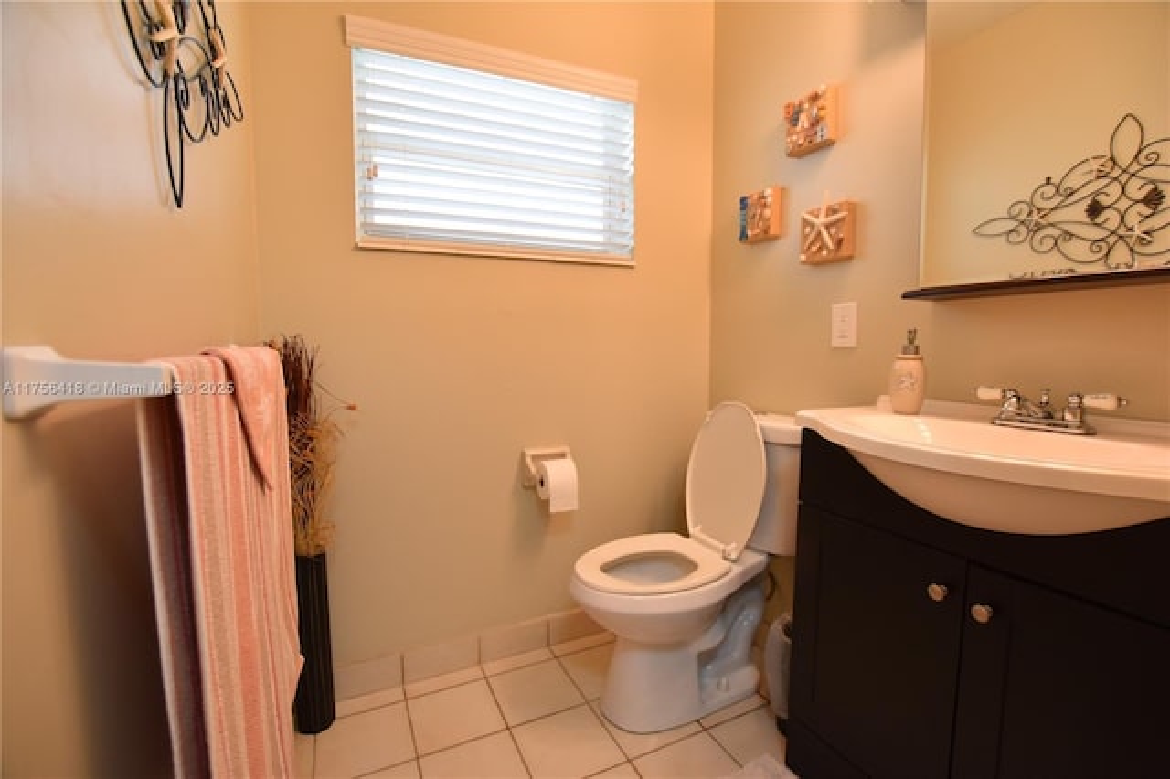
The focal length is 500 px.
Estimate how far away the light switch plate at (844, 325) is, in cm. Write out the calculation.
Endpoints: (844, 302), (843, 348)
Physical span ~ 13.7 cm
Span in pixels = sqrt((844 - 843)**2 + (348 - 302)**2) = 46 px
Depth = focal length * physical span / span in pixels = 500 * 13.7 / 46 = 148.9 cm
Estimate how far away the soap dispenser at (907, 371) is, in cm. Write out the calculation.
Endpoints: (915, 328), (903, 414)
Physical span ~ 21.0 cm
Span in pixels = sqrt((915 - 903)**2 + (414 - 328)**2) = 87 px
Depth = focal length * physical span / span in pixels = 500 * 21.0 / 87 = 120.7 cm
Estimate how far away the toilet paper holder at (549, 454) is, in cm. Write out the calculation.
Endpoints: (521, 458), (572, 458)
Physical span ~ 18.0 cm
Span in pixels = 572 - 521 = 51 px
Depth = focal length * physical span / span in pixels = 500 * 18.0 / 51 = 176.5 cm
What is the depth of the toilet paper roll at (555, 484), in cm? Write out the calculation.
Endpoints: (557, 458), (557, 513)
Physical span ~ 18.6 cm
Span in pixels = 513 - 458 = 55 px
Depth = focal length * physical span / span in pixels = 500 * 18.6 / 55 = 169.1 cm
